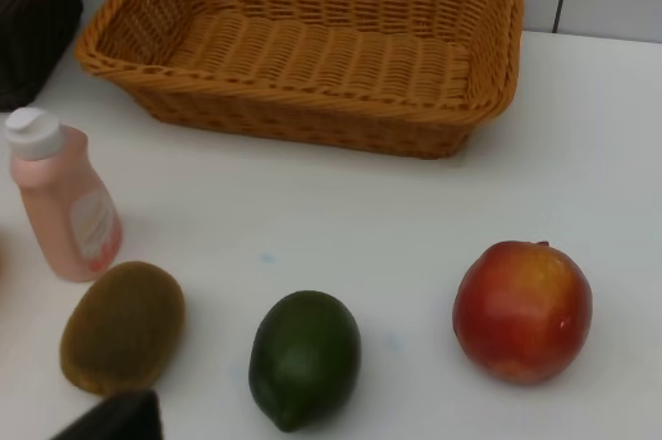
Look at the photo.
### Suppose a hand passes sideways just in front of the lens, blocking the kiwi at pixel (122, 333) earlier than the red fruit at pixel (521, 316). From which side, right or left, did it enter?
left

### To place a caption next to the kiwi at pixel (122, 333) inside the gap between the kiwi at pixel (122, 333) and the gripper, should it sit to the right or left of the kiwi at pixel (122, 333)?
right

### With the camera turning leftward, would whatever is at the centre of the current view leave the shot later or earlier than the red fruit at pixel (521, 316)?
later

